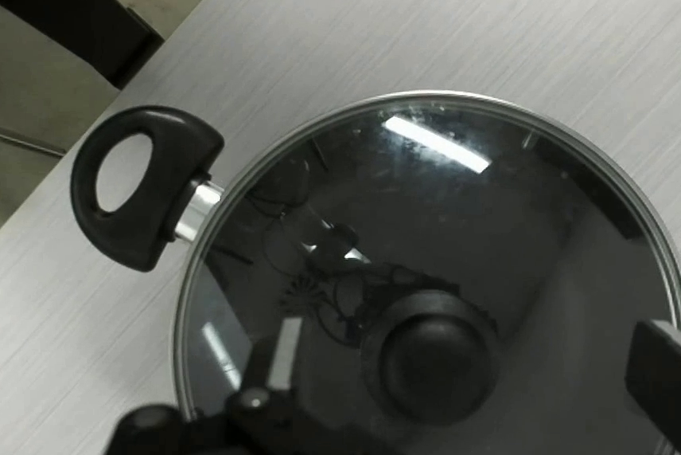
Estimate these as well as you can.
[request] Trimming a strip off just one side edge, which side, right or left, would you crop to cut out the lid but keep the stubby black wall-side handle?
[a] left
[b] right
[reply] b
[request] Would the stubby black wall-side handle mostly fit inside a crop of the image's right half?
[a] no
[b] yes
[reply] a
